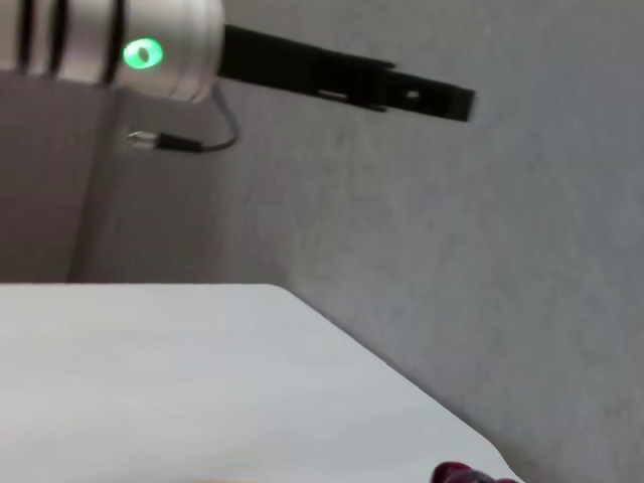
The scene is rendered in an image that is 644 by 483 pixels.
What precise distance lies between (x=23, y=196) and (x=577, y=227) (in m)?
1.272

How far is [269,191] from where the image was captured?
1.035m

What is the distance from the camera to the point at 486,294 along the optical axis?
70.0cm

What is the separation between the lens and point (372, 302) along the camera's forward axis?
84.4 centimetres

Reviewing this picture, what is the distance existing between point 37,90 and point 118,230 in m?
0.362

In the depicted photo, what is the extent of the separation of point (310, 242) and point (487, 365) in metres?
0.356

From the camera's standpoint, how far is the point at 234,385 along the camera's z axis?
647 millimetres

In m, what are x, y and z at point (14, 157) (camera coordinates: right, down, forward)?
(-0.714, -0.194, 1.398)

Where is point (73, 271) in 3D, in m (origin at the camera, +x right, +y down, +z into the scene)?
(-0.668, 0.074, 1.610)

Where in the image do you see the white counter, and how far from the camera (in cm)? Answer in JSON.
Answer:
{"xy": [181, 381], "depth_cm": 62.6}

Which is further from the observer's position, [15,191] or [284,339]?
[15,191]

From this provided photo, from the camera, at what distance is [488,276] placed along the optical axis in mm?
699

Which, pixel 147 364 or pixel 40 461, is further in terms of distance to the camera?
pixel 147 364

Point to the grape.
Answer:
(464, 473)

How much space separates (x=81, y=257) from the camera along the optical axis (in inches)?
63.35

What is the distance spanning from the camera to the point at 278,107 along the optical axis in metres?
1.018

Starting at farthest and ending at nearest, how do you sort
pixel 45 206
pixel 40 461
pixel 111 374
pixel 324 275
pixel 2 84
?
pixel 45 206, pixel 2 84, pixel 324 275, pixel 111 374, pixel 40 461

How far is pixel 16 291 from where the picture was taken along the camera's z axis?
2.371ft

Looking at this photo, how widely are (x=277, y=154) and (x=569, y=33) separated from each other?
512 mm
